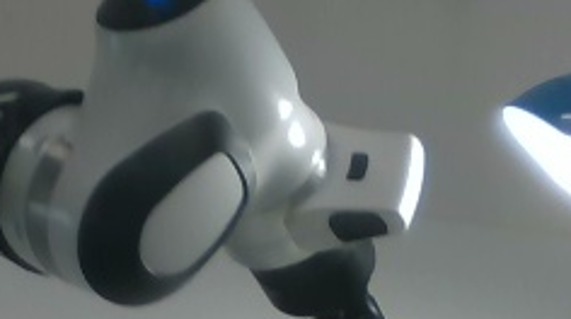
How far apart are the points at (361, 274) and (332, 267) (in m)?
0.03
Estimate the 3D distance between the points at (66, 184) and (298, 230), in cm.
14.9
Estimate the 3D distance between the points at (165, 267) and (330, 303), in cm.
15.9
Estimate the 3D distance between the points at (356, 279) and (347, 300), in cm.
1.5
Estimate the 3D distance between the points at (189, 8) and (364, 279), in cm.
22.3
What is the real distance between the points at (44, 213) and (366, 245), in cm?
22.2
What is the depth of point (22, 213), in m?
0.77
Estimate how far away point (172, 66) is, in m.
0.74
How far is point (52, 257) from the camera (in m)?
0.76
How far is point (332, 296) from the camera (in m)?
0.88
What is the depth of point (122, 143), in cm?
73.9
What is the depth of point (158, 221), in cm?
74.0
